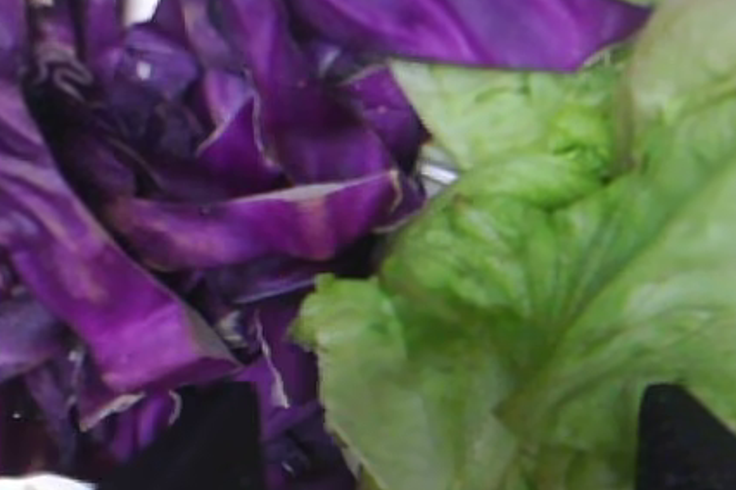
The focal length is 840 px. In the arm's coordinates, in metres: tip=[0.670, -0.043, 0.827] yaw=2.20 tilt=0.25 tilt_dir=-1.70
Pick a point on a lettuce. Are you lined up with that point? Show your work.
Lettuce: pixel (655, 297)
Where the gripper would land: (466, 408)
Gap right in the picture ≈ 0.027 m
Gap up in the picture ≈ 0.024 m
Picture right, in the arm's axes = (cos(yaw), sin(yaw)) = (cos(2.20), sin(2.20)) = (-0.589, 0.808)
Picture up, in the arm's axes = (-sin(yaw), cos(yaw)) = (-0.808, -0.589)
Move = gap right × picture right + gap up × picture up = 0.027 × (-0.589, 0.808) + 0.024 × (-0.808, -0.589) = (-0.035, 0.008) m
Target = tip + move = (0.670, -0.043) + (-0.035, 0.008) = (0.635, -0.035) m
Distance to move = √((-0.035)² + 0.008²) = 0.036 m
Lined up (within 0.02 m)? 0.036 ≥ 0.02, so no
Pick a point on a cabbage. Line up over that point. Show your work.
Cabbage: pixel (121, 159)
Where the gripper would land: (466, 408)
Gap right in the picture ≈ -0.062 m
Gap up in the picture ≈ 0.036 m
Picture right, in the arm's axes = (cos(yaw), sin(yaw)) = (cos(2.20), sin(2.20)) = (-0.589, 0.808)
Picture up, in the arm's axes = (-sin(yaw), cos(yaw)) = (-0.808, -0.589)
Move = gap right × picture right + gap up × picture up = -0.062 × (-0.589, 0.808) + 0.036 × (-0.808, -0.589) = (0.007, -0.071) m
Target = tip + move = (0.670, -0.043) + (0.007, -0.071) = (0.677, -0.114) m
Distance to move = √(0.007² + (-0.071)²) = 0.071 m
Lined up to begin with (within 0.02 m)? 0.071 ≥ 0.02, so no
